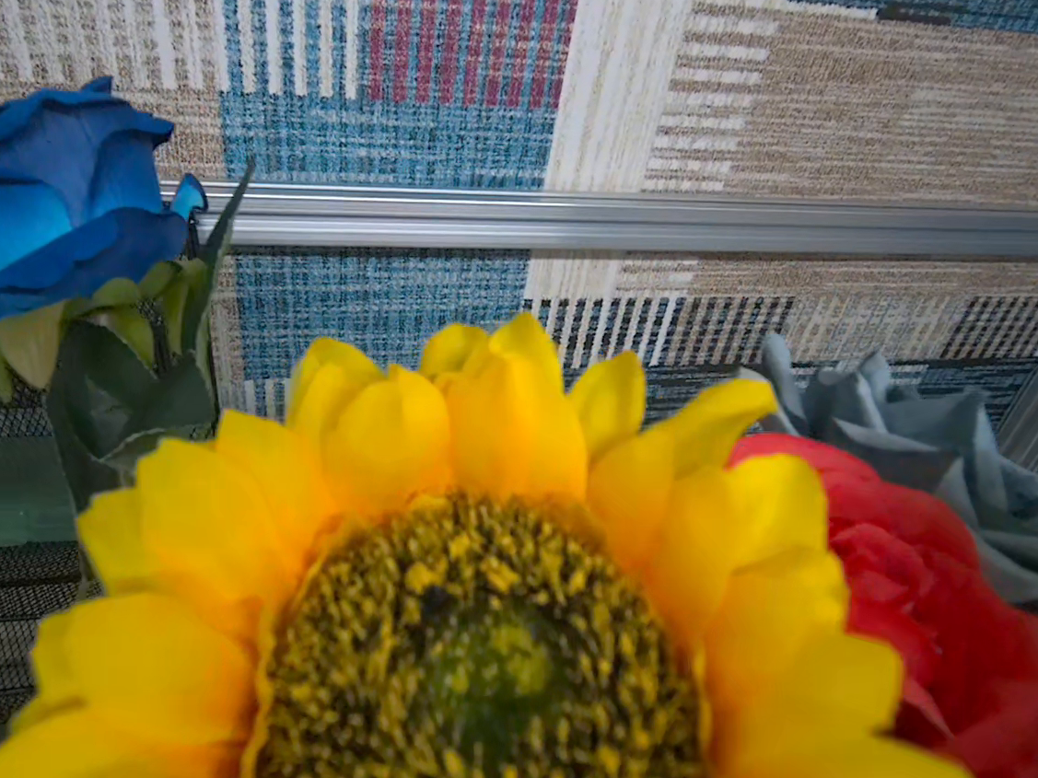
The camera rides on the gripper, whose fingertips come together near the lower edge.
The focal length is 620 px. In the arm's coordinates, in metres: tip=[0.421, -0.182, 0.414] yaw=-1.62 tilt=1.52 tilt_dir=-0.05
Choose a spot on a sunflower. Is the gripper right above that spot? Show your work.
Sunflower: pixel (487, 684)
Going straight down, the gripper lands at: (434, 756)
Offset right in the image ≈ 0.004 m
Offset up in the image ≈ -0.010 m, ignoring height (the point only appears above the landing spot because of the viewpoint)
Image right, in the arm's axes = (cos(yaw), sin(yaw)) = (cos(-1.62), sin(-1.62)) = (-0.049, -0.999)
Image up, in the arm's axes = (-sin(yaw), cos(yaw)) = (0.999, -0.049)
Move = offset right · image right + offset up · image up = 0.004 · (-0.049, -0.999) + (-0.010) · (0.999, -0.049) = (-0.010, -0.004) m
Target = tip + move = (0.421, -0.182) + (-0.010, -0.004) = (0.411, -0.186) m
Length of the move = √((-0.010)² + (-0.004)²) = 0.011 m
Lined up (within 0.02 m)? 0.011 < 0.02, so yes
